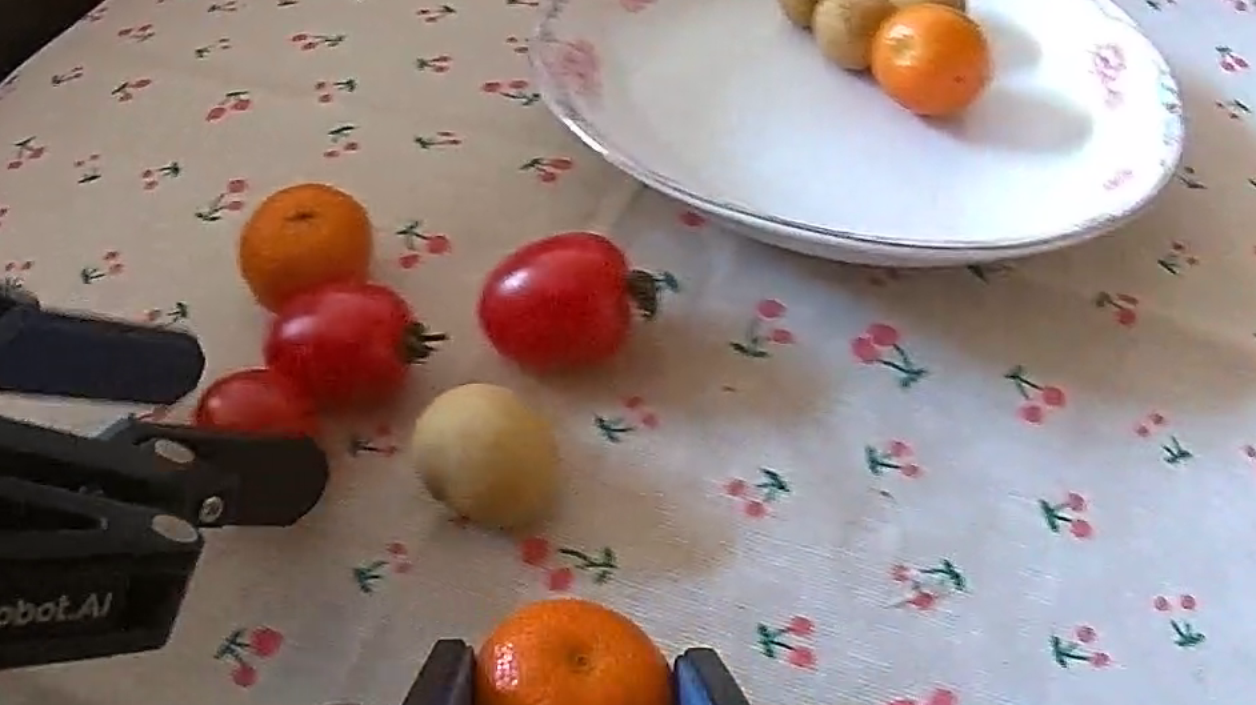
distance from the cherry-print cloth at pixel (1244,496) to the pale yellow fruit at pixel (482,447) is roughly seventeen centimetres
The pale yellow fruit at pixel (482,447) measures three centimetres across.
Between the white floral plate and the pale yellow fruit at pixel (482,447), the lens is nearest to the pale yellow fruit.
